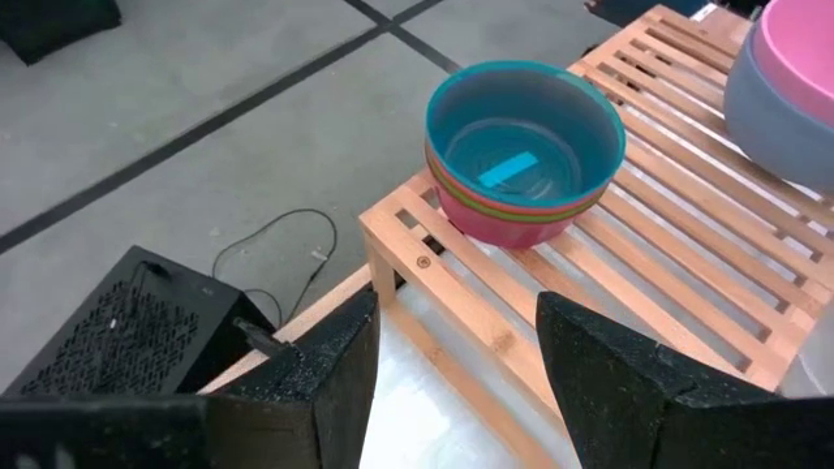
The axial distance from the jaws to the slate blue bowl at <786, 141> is 19.0 cm.
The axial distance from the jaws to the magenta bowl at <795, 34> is 25.0 cm.
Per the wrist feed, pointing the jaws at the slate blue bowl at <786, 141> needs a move up.
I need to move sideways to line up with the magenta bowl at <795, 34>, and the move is 26.8 cm right.
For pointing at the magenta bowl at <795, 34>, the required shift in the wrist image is up.
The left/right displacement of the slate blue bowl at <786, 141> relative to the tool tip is 23.4 cm right.
